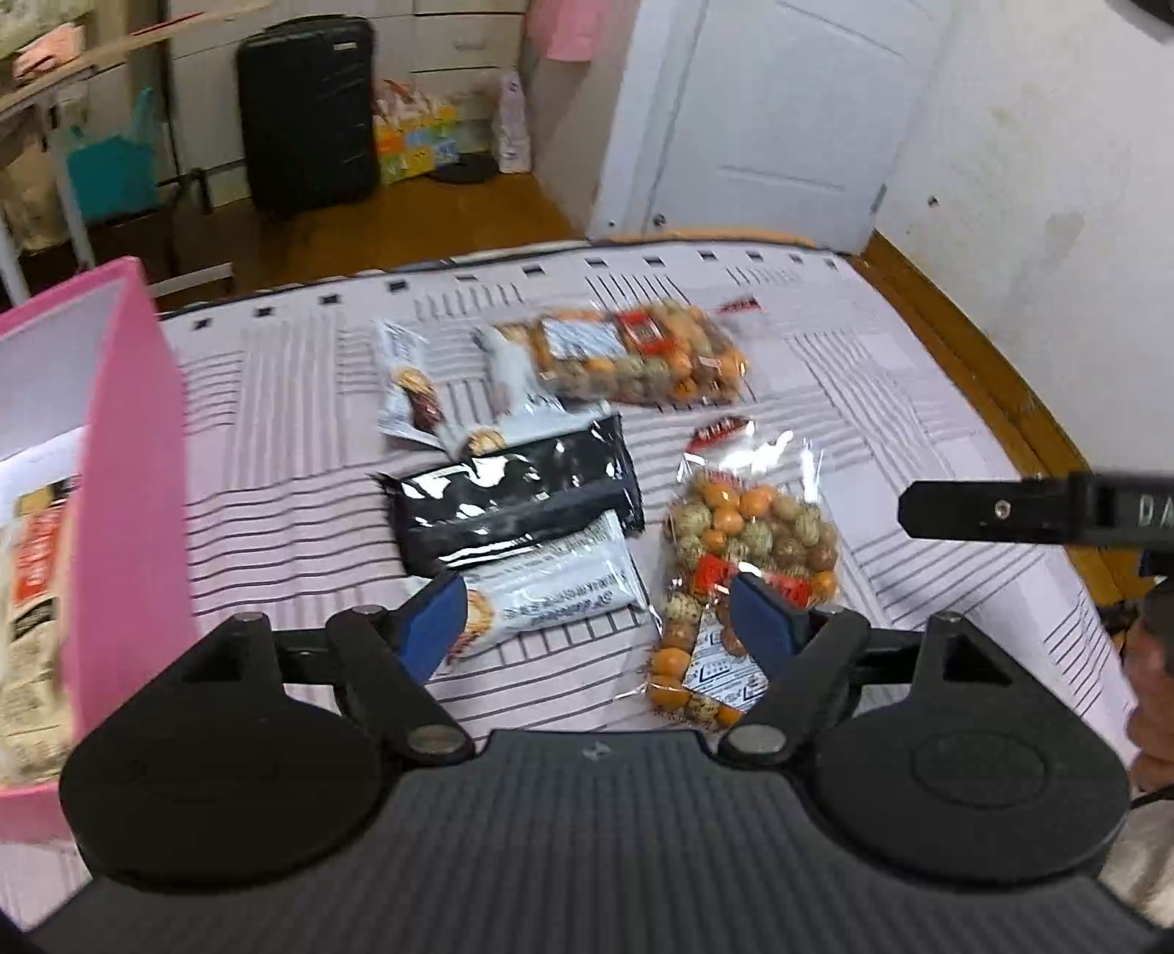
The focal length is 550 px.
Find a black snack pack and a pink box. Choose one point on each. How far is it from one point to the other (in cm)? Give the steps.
Black snack pack: at (486, 508), depth ≈ 25.5 cm
Pink box: at (132, 607), depth ≈ 14.9 cm
Gap in the image plane ≈ 13.2 cm
Depth gap = 25.5 − 14.9 = 10.6 cm
Total distance = √(gap in the image plane² + depth gap²) = √(13.2² + 10.6²) = 16.9 cm
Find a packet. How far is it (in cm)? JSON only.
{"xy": [743, 511], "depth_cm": 27.9}
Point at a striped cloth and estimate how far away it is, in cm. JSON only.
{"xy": [287, 531], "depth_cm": 25.2}
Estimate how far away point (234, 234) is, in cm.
115.1
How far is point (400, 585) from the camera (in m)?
0.24
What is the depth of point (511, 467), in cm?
26.6
